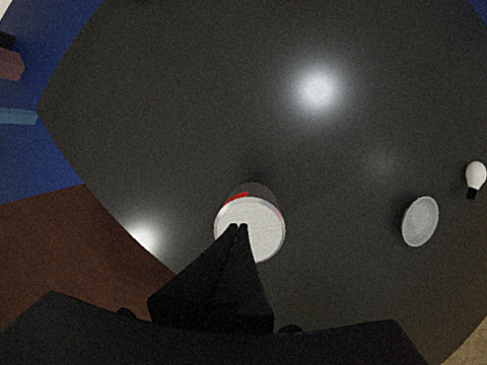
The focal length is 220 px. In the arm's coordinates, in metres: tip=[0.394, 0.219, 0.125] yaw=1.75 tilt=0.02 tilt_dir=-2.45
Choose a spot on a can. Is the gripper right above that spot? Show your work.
Can: at (257, 218)
Going straight down, the gripper lands at: (245, 203)
Error right in the picture ≈ 0.012 m
Error up in the picture ≈ -0.014 m
Picture right, in the arm's axes = (cos(yaw), sin(yaw)) = (cos(1.75), sin(1.75)) = (-0.178, 0.984)
Picture up, in the arm's axes = (-sin(yaw), cos(yaw)) = (-0.984, -0.178)
Move = error right * picture right + error up * picture up = 0.012 * (-0.178, 0.984) + (-0.014) * (-0.984, -0.178) = (0.012, 0.014) m
New position = tip + move = (0.394, 0.219) + (0.012, 0.014) = (0.406, 0.233) m
Length of the move = sqrt(0.012^2 + 0.014^2) = 0.018 m
Lined up (within 0.02 m)? 0.018 < 0.02, so yes
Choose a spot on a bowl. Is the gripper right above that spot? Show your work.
Bowl: at (419, 221)
Going straight down, the gripper lands at: (245, 203)
Error right in the picture ≈ 0.319 m
Error up in the picture ≈ -0.064 m
Picture right, in the arm's axes = (cos(yaw), sin(yaw)) = (cos(1.75), sin(1.75)) = (-0.178, 0.984)
Picture up, in the arm's axes = (-sin(yaw), cos(yaw)) = (-0.984, -0.178)
Move = error right * picture right + error up * picture up = 0.319 * (-0.178, 0.984) + (-0.064) * (-0.984, -0.178) = (0.006, 0.325) m
New position = tip + move = (0.394, 0.219) + (0.006, 0.325) = (0.400, 0.544) m
Length of the move = sqrt(0.006^2 + 0.325^2) = 0.325 m
Lined up (within 0.02 m)? 0.325 >= 0.02, so no
